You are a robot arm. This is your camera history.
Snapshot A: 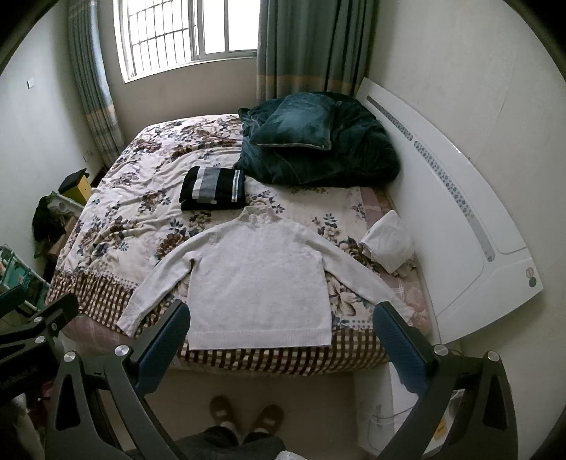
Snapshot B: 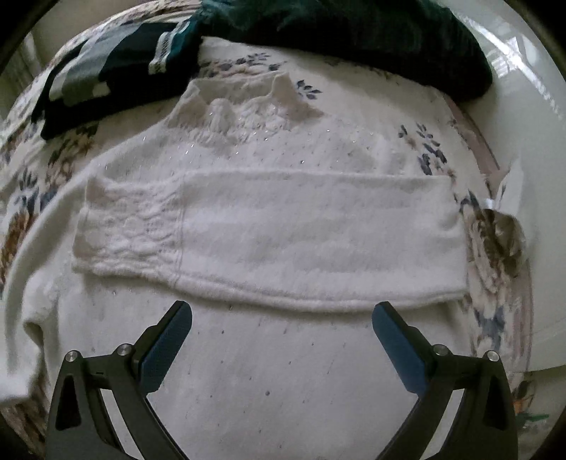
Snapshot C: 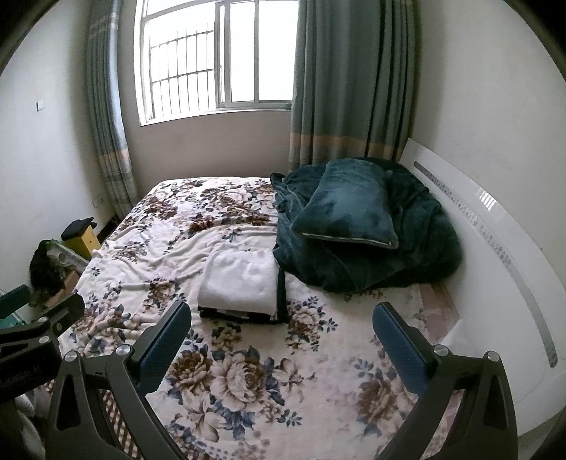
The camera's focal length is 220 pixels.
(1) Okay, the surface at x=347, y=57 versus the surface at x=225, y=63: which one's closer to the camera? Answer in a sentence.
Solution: The surface at x=347, y=57 sits closer.
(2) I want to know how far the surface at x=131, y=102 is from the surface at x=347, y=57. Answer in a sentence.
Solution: That's roughly 1827 millimetres.
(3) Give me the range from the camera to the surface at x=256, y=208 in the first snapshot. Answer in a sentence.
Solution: The depth is 942 millimetres.
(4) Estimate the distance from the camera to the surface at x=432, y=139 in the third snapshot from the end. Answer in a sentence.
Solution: I'd estimate 782 millimetres.
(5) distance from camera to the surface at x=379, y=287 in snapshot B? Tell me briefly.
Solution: Looks like 215 millimetres.
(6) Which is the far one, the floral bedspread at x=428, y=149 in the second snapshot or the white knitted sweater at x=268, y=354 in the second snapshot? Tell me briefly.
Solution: The floral bedspread.
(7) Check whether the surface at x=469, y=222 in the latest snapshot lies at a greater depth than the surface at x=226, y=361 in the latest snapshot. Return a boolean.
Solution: True
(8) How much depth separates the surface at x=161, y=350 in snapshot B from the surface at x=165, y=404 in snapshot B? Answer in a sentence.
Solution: That's about 87 millimetres.
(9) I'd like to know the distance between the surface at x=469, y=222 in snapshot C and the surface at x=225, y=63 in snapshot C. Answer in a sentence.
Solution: It comes to 1955 millimetres.
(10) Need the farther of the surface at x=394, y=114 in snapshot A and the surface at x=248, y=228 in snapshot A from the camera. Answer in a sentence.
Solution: That's the surface at x=394, y=114 in snapshot A.
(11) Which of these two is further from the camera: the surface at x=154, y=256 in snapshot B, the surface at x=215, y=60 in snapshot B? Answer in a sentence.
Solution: I'd go with the surface at x=215, y=60 in snapshot B.
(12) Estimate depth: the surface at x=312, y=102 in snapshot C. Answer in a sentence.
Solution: I'd say 1288 millimetres.
